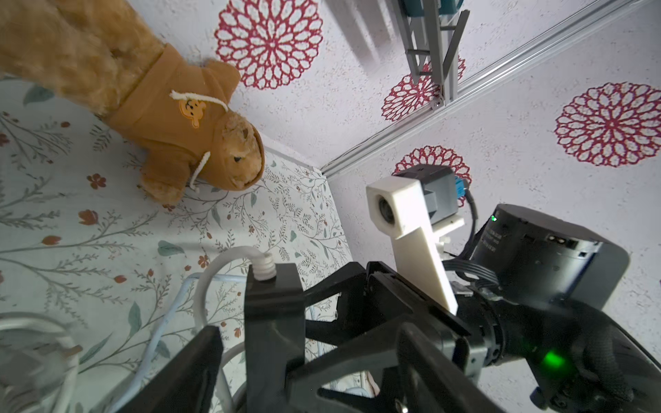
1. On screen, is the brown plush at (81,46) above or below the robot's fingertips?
above
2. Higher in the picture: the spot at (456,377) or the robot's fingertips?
the robot's fingertips
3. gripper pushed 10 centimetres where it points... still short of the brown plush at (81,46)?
yes
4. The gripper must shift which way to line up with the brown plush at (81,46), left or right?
left
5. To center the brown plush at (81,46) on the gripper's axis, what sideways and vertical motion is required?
19.4 centimetres to the left, then 11.2 centimetres up
